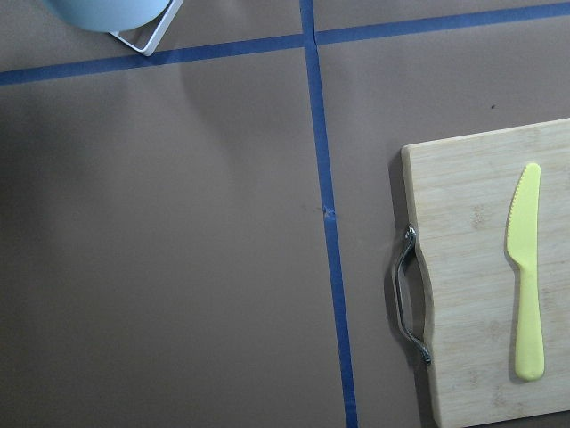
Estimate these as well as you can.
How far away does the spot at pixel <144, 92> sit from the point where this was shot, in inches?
The estimated depth of the spot at pixel <144, 92> from the camera is 12.3 in.
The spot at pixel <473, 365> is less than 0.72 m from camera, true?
yep
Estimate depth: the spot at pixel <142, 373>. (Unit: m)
Along the camera's viewing axis, the spot at pixel <142, 373> is 0.334 m out.
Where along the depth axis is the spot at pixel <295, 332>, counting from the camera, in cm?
From the lens, the spot at pixel <295, 332> is about 33.5 cm away.
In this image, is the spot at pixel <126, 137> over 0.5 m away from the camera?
nope
